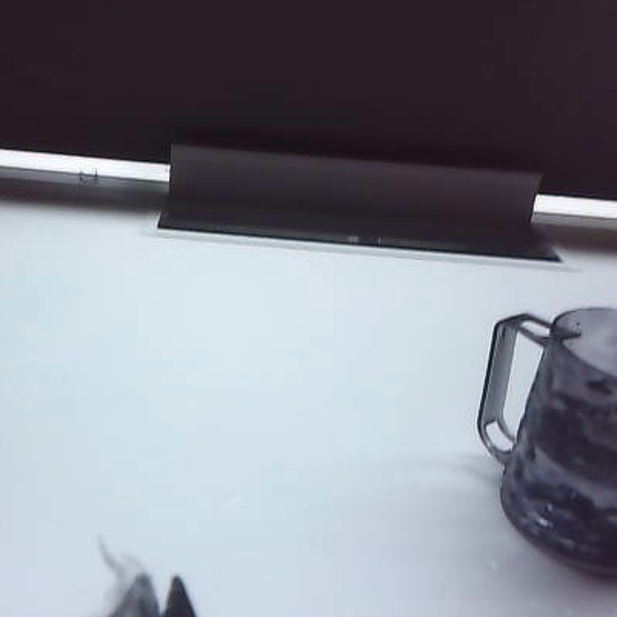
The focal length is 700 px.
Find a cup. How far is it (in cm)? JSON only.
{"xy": [603, 439], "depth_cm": 28.5}
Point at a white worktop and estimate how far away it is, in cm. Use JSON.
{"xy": [182, 400], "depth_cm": 41.0}
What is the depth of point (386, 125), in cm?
70.3
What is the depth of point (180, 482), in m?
0.35
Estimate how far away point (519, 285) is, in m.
0.59
